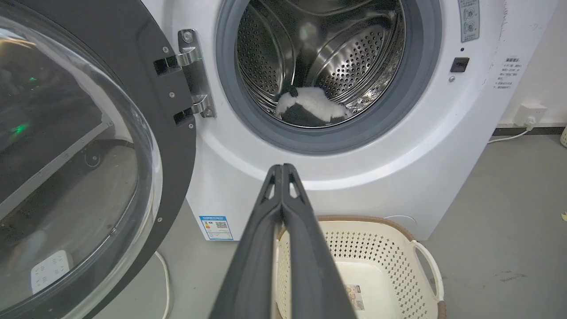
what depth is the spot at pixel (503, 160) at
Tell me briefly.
Around 836 mm.
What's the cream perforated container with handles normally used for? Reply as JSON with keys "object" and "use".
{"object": "laundry basket", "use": "holding and carrying clothes"}
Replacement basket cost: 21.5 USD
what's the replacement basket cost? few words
21.5 USD
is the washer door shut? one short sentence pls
No, the door is open.
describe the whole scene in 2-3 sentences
A white front-loading washing machine stands on a grey floor with its round door swung open to the left. A small white and black soft item sits in the metal drum. A cream perforated basket is on the floor in front, and dark gripper fingers reach in from the bottom of the view.
